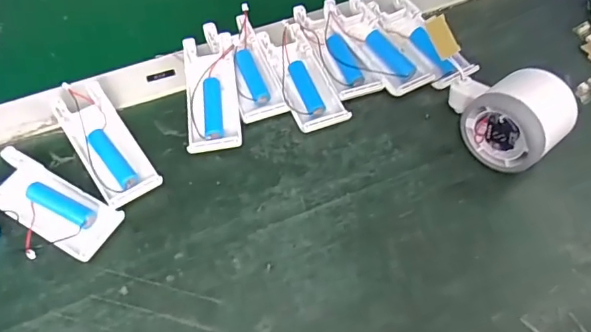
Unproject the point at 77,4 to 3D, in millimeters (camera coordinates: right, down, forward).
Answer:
(-203, -150, 446)

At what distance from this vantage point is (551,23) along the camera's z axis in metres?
0.462

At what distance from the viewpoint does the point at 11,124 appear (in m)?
0.359

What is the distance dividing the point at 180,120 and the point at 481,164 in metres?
0.230

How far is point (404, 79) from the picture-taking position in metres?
0.398

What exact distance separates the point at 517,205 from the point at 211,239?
215 millimetres

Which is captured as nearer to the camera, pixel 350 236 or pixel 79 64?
pixel 350 236

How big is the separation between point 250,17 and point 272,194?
17.1 centimetres

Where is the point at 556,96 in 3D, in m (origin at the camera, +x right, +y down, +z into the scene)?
(0.179, -0.048, 0.345)

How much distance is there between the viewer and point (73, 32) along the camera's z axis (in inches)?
16.79

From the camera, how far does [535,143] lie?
0.328 m

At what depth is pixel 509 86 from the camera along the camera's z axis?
356 mm

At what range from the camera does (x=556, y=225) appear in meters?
0.342

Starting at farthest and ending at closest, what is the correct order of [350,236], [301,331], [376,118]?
[376,118]
[350,236]
[301,331]

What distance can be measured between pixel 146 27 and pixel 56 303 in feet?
0.829

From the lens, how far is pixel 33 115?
0.366 meters

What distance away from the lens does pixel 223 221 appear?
13.01 inches

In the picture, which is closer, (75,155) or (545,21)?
(75,155)

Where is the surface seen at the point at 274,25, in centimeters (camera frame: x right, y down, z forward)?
(-1.9, -12.2, 42.4)

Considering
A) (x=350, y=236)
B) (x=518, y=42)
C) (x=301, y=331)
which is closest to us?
(x=301, y=331)

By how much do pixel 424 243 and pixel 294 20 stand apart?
0.724 ft

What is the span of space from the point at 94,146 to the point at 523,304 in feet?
1.000
